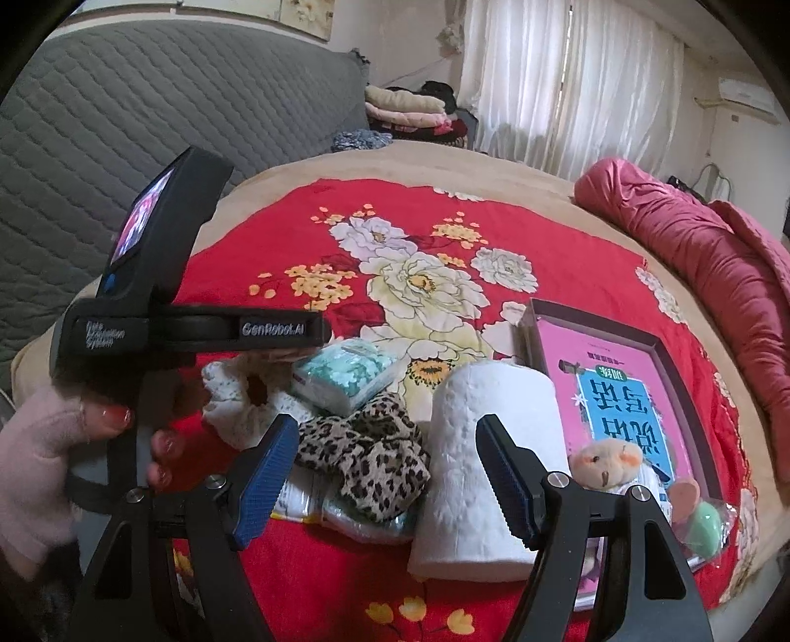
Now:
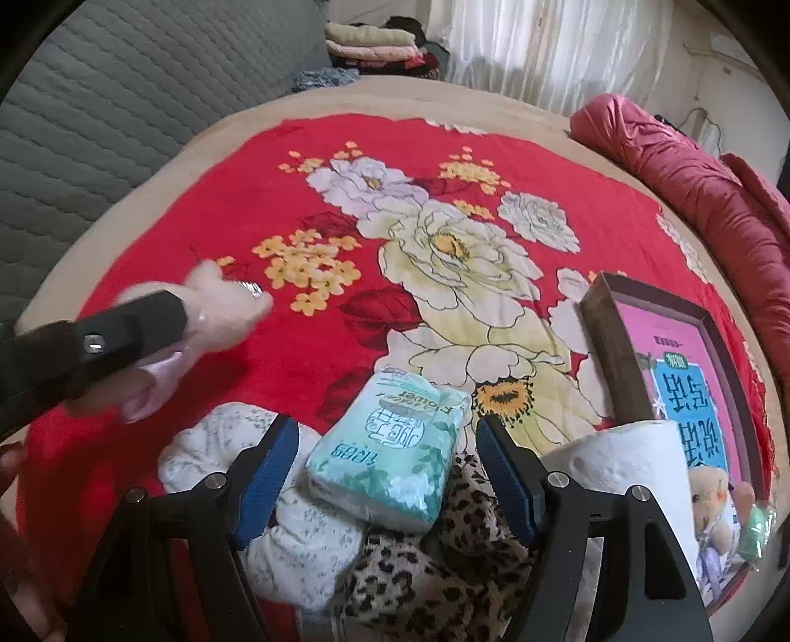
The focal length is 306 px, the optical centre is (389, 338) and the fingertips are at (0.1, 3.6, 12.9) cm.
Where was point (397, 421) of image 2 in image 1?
[347, 354]
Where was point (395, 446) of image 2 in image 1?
[341, 361]
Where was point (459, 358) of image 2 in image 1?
[404, 344]
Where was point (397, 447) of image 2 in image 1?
[342, 361]
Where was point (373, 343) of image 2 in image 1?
[351, 332]
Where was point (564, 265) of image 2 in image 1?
[513, 299]
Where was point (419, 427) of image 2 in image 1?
[358, 358]
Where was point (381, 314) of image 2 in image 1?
[360, 316]
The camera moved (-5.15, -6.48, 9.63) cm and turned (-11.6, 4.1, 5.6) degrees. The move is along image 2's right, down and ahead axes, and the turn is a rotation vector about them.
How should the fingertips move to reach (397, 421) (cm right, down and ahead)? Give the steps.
In image 1: (347, 354)
Lens distortion: small
Without the rotation = (347, 354) rotated by (11.6, -4.1, -5.6) degrees = (323, 297)
Disparity in y = 297 - 421 = -124 px
Pixels from centre = 297 - 338 = -41 px
Depth = (focal length * move down - pixels from centre * move ahead) / disparity = (306 * (-6.48) - (-41) * 9.63) / (-124) = (-1982.88 - (-394.83)) / (-124) = -1588.05 / (-124) = 12.8 cm
Right of the camera = (x - centre x) * depth / focal length = (397 - 389) * 12.8 / 306 = 0.3 cm
Down from the camera = (y - centre y) * depth / focal length = (421 - 338) * 12.8 / 306 = 3.5 cm
Offset = (right, down, depth) - fingertips = (0.3, 3.5, 12.8) - (0.1, 3.6, 12.9) = (0.2, -0.1, -0.1) cm
Between the fingers? yes
